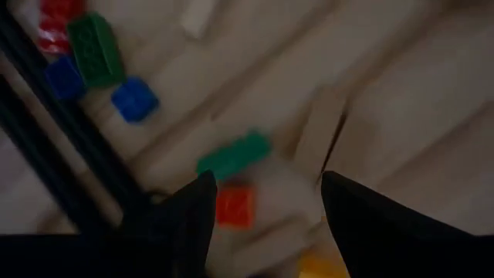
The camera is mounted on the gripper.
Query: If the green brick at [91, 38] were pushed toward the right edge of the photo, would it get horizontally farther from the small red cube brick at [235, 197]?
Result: no
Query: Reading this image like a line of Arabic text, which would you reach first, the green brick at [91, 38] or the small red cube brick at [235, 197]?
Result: the small red cube brick
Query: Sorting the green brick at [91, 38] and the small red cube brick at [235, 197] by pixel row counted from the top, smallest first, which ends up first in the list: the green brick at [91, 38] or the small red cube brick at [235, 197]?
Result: the green brick
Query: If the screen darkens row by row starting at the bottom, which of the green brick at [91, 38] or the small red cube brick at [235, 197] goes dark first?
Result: the small red cube brick
